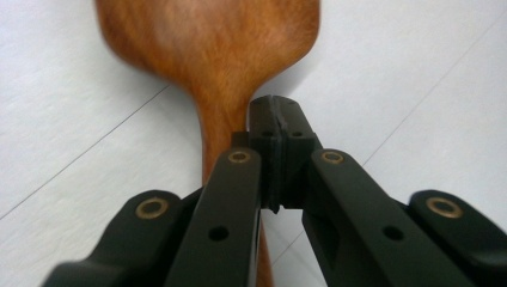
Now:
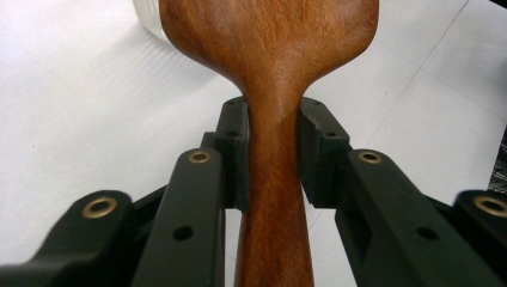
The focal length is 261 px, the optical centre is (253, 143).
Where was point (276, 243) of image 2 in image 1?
moved
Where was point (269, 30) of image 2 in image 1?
moved
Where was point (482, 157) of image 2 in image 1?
out of view
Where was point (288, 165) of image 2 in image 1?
moved
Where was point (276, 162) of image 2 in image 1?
moved
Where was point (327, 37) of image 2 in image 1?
moved
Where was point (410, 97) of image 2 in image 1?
out of view
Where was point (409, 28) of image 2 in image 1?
out of view
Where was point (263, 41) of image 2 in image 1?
moved
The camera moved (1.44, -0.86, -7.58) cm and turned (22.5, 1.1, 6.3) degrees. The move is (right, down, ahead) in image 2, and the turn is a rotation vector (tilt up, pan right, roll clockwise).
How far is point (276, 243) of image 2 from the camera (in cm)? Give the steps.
In image 1: it moved, so can't triangulate
Depth ≈ 8.1 cm
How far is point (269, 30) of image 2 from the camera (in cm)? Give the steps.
In image 1: it moved, so can't triangulate
Depth ≈ 8.3 cm
